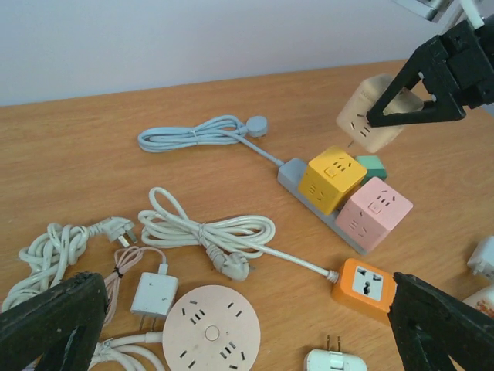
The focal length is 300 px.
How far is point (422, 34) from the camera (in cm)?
73.9
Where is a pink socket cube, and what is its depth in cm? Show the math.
Location: (376, 208)
Edge pixels: (350, 236), (393, 189)
Span in pixels = √((393 - 350)² + (236 - 189)²) = 64 px
Real span ≈ 7.9 cm
Depth = focal length × real span / span in pixels = 300 × 7.9 / 64 = 37.0 cm
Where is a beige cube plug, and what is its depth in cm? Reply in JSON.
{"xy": [352, 120], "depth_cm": 32.1}
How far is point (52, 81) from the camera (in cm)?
52.3
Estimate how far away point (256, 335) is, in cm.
31.2
